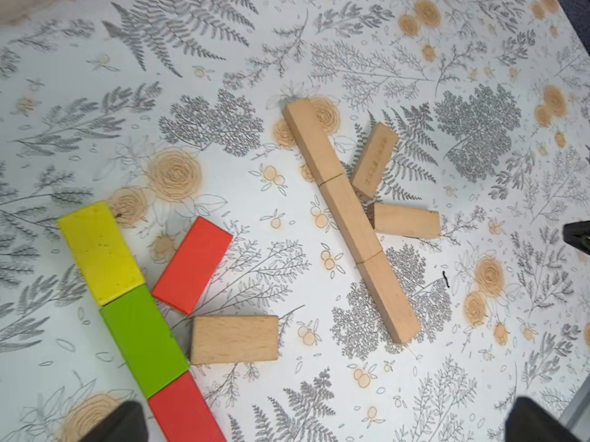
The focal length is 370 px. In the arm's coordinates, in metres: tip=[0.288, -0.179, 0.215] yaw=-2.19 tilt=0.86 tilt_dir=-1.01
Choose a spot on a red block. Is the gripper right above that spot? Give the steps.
Red block: pixel (188, 425)
Where the gripper would land: (213, 365)
Error right in the picture ≈ -0.012 m
Error up in the picture ≈ -0.032 m
Picture right, in the arm's axes = (cos(yaw), sin(yaw)) = (cos(-2.19), sin(-2.19)) = (-0.580, -0.814)
Picture up, in the arm's axes = (-sin(yaw), cos(yaw)) = (0.814, -0.580)
Move = error right * picture right + error up * picture up = -0.012 * (-0.580, -0.814) + (-0.032) * (0.814, -0.580) = (-0.019, 0.028) m
Target = tip + move = (0.288, -0.179) + (-0.019, 0.028) = (0.269, -0.151) m
Distance to move = sqrt((-0.019)^2 + 0.028^2) = 0.034 m
Lined up (within 0.02 m)? 0.034 >= 0.02, so no
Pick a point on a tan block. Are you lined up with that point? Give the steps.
Tan block: pixel (228, 340)
Where the gripper would land: (213, 365)
Error right in the picture ≈ 0.009 m
Error up in the picture ≈ 0.015 m
Picture right, in the arm's axes = (cos(yaw), sin(yaw)) = (cos(-2.19), sin(-2.19)) = (-0.580, -0.814)
Picture up, in the arm's axes = (-sin(yaw), cos(yaw)) = (0.814, -0.580)
Move = error right * picture right + error up * picture up = 0.009 * (-0.580, -0.814) + 0.015 * (0.814, -0.580) = (0.007, -0.016) m
Target = tip + move = (0.288, -0.179) + (0.007, -0.016) = (0.295, -0.195) m
Distance to move = sqrt(0.007^2 + (-0.016)^2) = 0.017 m
Lined up (within 0.02 m)? 0.017 < 0.02, so yes
